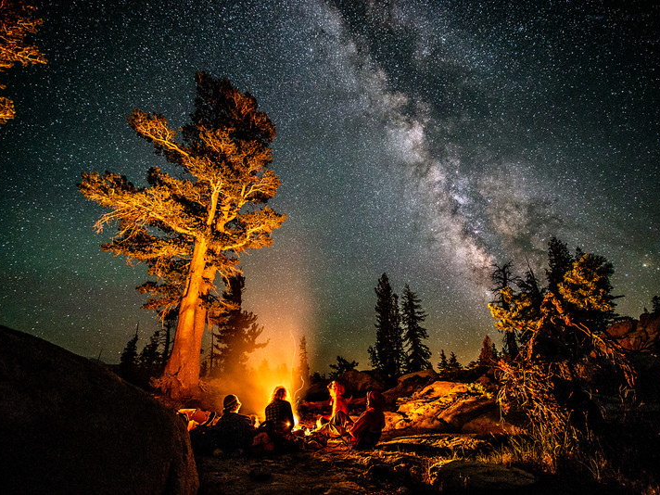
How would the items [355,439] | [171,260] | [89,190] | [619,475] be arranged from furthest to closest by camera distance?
[171,260] → [89,190] → [355,439] → [619,475]

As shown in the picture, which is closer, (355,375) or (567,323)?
(567,323)

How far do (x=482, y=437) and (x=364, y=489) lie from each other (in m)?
4.34

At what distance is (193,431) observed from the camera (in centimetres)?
632

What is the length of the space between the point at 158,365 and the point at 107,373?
2610cm

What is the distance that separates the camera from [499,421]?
8049 mm

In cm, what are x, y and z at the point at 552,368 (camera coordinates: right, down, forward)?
(425, 231, 537)

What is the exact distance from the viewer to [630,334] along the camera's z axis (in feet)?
82.0

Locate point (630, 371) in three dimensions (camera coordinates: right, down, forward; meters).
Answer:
(4.89, 2.01, 4.56)

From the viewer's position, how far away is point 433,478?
387 cm

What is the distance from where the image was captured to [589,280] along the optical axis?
2308 cm

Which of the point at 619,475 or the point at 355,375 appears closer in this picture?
the point at 619,475

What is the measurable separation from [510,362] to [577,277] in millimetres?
24295

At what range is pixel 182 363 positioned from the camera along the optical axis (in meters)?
11.4

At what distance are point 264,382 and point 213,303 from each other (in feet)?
107

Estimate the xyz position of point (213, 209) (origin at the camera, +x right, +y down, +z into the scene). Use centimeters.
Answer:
(-572, -187, 1345)

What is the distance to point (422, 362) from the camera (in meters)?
34.6

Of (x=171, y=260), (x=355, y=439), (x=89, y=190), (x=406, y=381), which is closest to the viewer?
(x=355, y=439)

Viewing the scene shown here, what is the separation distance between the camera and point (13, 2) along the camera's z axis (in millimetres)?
9128

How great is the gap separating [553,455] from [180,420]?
5.46 metres

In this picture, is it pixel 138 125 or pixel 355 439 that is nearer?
pixel 355 439

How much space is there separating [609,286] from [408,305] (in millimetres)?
20725

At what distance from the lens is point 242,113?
14.9m
